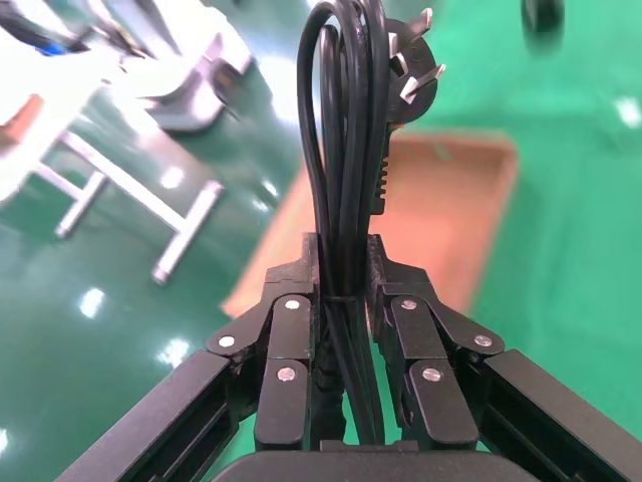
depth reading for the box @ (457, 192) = 51.8 centimeters
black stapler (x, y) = black stapler not visible
